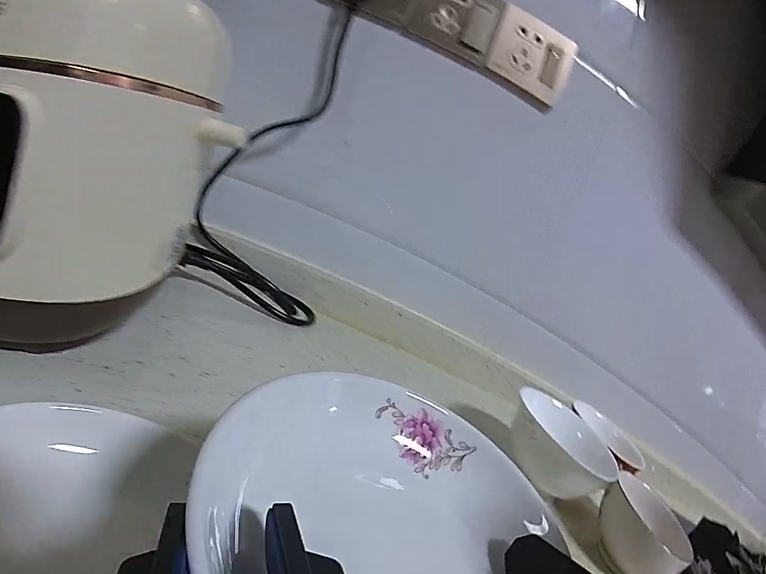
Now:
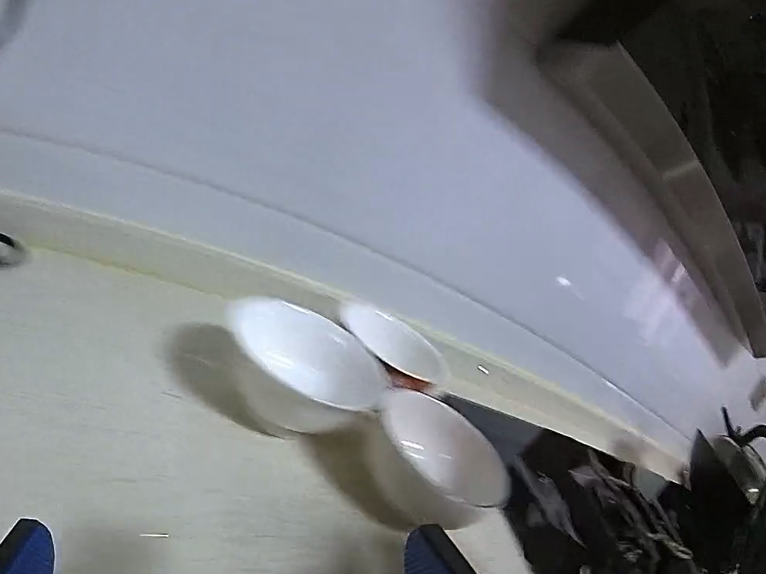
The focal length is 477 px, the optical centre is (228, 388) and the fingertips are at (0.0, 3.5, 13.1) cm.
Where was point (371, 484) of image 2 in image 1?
[605, 547]
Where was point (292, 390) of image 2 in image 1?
[572, 457]
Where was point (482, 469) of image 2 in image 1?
[674, 540]
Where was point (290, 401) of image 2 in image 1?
[561, 467]
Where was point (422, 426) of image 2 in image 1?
[635, 504]
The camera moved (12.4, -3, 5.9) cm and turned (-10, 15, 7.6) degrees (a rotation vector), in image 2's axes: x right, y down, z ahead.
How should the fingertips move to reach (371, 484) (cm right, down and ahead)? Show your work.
Match in image 1: (605, 547)
Lens distortion: too large to triangulate
Depth ≈ 31.2 cm
Right of the camera ≈ 9.8 cm
Down from the camera ≈ 6.6 cm
From the fingertips = (right, down, depth) - fingertips = (9.8, 6.6, 31.2) - (0.0, 3.5, 13.1) = (9.8, 3.1, 18.1) cm
Would closing now pinch that exact spot? no
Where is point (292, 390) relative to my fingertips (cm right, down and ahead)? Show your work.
Match in image 1: (572, 457)
Lens distortion: too large to triangulate
Depth ≈ 25.4 cm
Right of the camera = (x - centre x) × depth / focal length = (292 - 228) × 25.4 / 477 = 3.4 cm
Down from the camera = (y - centre y) × depth / focal length = (390 - 388) × 25.4 / 477 = 0.1 cm
From the fingertips = (right, down, depth) - fingertips = (3.4, 0.1, 25.4) - (0.0, 3.5, 13.1) = (3.4, -3.4, 12.3) cm
Would closing now pinch that exact spot? no
